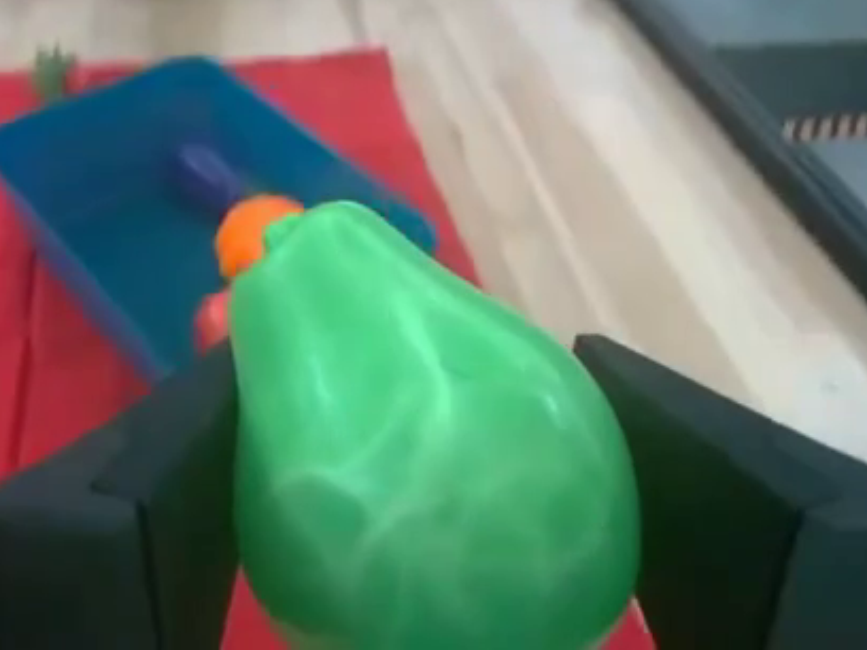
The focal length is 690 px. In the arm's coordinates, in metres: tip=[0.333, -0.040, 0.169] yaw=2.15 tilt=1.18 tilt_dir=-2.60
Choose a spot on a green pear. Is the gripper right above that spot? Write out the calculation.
Green pear: at (406, 449)
Where the gripper would land: (418, 381)
Gap right in the picture ~ -0.006 m
Gap up in the picture ~ -0.024 m
Picture right, in the arm's axes = (cos(yaw), sin(yaw)) = (cos(2.15), sin(2.15)) = (-0.547, 0.837)
Picture up, in the arm's axes = (-sin(yaw), cos(yaw)) = (-0.837, -0.547)
Move = gap right * picture right + gap up * picture up = -0.006 * (-0.547, 0.837) + (-0.024) * (-0.837, -0.547) = (0.023, 0.008) m
Target = tip + move = (0.333, -0.040) + (0.023, 0.008) = (0.356, -0.032) m
Length of the move = sqrt(0.023**2 + 0.008**2) = 0.024 m
Lined up (within 0.02 m)? 0.024 >= 0.02, so no
